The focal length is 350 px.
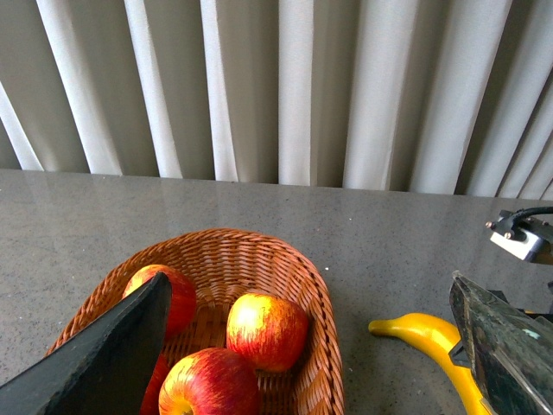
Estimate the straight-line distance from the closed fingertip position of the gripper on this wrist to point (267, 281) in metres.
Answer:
0.320

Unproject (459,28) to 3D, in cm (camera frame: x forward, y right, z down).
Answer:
(52.1, 28.0, -28.1)

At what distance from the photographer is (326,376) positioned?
0.262 meters

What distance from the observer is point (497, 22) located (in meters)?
0.491

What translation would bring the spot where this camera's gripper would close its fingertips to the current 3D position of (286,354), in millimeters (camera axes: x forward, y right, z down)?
(194, 0, 101)

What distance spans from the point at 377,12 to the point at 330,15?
71 mm

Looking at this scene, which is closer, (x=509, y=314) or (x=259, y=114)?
(x=509, y=314)

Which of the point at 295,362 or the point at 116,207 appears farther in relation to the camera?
the point at 116,207

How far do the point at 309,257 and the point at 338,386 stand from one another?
255 millimetres

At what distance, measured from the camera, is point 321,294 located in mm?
332

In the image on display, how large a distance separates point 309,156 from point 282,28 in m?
0.222

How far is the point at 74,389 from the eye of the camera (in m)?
0.060

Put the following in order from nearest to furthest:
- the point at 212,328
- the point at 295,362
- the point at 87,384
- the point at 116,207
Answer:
the point at 87,384
the point at 295,362
the point at 212,328
the point at 116,207

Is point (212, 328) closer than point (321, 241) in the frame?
Yes

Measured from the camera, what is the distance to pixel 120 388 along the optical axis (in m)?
0.075

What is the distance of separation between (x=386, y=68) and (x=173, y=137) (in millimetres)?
399

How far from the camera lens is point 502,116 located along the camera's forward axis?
0.585m

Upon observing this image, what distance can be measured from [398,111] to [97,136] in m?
0.572

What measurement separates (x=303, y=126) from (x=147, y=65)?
288 mm

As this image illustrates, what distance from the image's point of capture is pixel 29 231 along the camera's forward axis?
0.566 m

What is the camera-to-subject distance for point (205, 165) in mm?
734

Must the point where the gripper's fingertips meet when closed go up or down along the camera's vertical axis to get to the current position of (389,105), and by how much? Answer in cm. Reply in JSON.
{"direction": "up", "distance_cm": 20.4}

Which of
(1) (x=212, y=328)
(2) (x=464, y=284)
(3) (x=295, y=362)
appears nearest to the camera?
(2) (x=464, y=284)

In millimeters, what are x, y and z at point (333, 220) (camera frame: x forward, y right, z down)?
(582, 98, 14)

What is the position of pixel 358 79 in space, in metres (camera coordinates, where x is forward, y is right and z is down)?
(0.590, 0.141, -0.228)

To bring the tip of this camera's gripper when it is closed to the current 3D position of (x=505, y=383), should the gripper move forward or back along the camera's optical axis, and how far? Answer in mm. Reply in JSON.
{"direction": "back", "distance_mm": 25}

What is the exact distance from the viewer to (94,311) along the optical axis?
33.0cm
